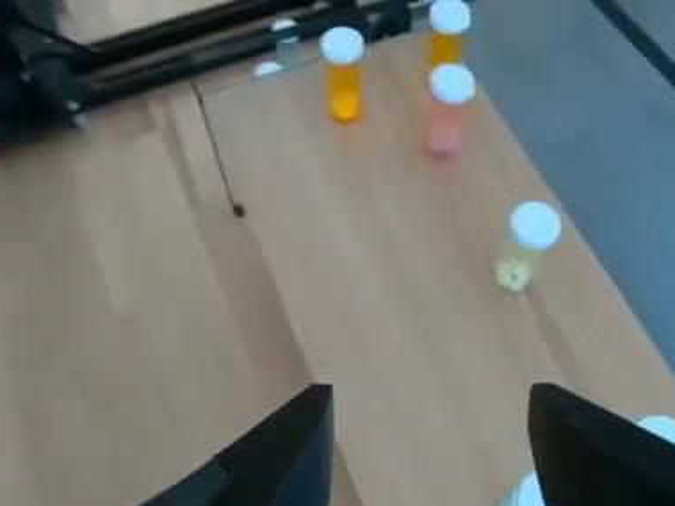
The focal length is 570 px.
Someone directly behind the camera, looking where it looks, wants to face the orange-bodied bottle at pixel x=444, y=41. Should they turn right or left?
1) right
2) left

1) right

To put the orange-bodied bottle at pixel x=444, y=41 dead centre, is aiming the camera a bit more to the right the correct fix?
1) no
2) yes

2) yes

